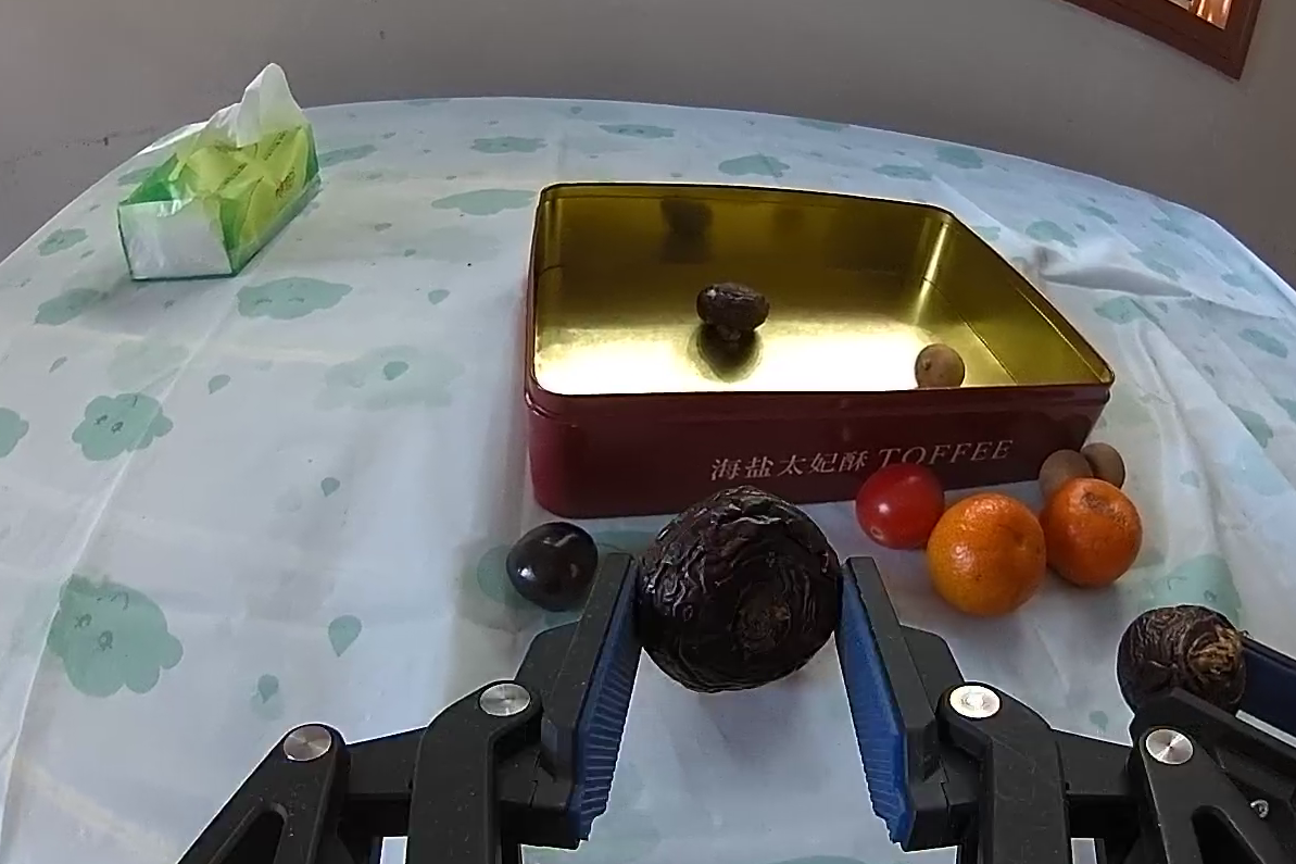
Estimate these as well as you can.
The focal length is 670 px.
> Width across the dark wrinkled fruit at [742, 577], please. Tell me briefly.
I'd estimate 3.7 centimetres.
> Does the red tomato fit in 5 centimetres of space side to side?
Yes.
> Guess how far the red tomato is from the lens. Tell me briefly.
About 21.9 centimetres from the camera.
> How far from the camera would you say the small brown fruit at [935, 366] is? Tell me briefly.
29.4 centimetres or so.
